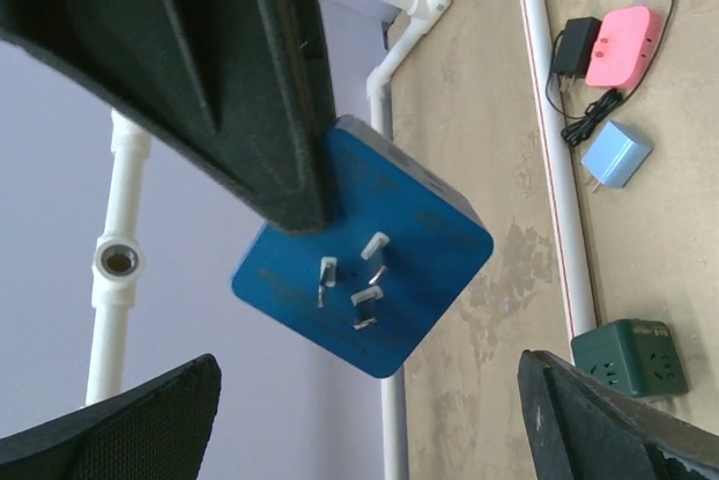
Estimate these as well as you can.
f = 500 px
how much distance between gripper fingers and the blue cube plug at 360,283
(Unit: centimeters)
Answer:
2.5
